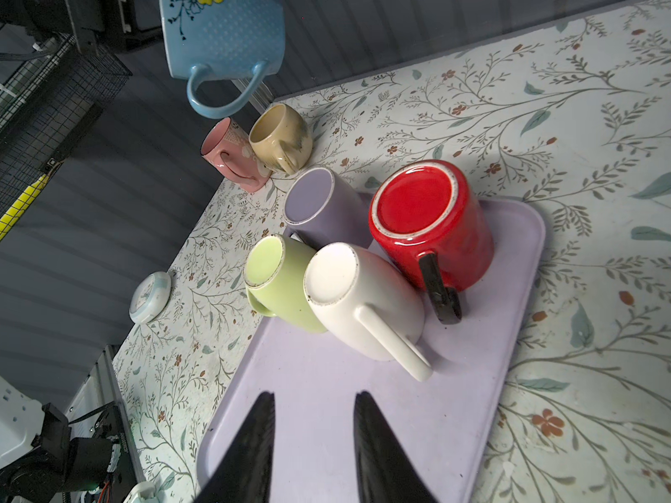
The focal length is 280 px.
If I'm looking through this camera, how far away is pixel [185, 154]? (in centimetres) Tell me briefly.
Seen from the camera, pixel [185, 154] lies at a depth of 68.5cm.

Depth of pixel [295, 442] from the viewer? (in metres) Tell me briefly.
The z-distance from the camera to pixel [295, 442] is 0.287m.

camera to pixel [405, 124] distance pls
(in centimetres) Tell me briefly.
Along the camera's viewing axis, pixel [405, 124] is 41.1cm out.

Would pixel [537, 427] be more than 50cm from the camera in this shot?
Nope

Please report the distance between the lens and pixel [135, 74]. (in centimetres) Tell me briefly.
The camera is separated from pixel [135, 74] by 57.9cm.

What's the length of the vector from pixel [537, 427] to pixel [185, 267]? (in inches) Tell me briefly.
From pixel [537, 427] to pixel [185, 267] it is 24.4in.

